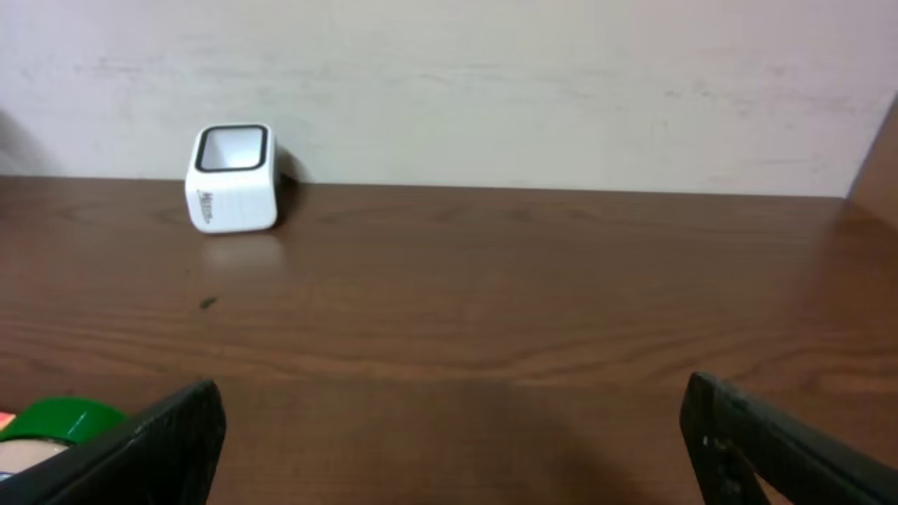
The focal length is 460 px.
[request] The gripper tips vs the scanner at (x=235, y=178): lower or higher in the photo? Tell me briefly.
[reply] In the photo, the gripper tips appear lower than the scanner at (x=235, y=178).
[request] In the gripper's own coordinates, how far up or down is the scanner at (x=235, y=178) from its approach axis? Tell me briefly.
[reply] Move 2.2in down.
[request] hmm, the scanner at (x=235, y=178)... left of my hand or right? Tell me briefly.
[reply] left
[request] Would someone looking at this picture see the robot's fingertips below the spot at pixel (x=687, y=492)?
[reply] No.
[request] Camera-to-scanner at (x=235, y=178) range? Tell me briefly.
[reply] Close to 18.4in.
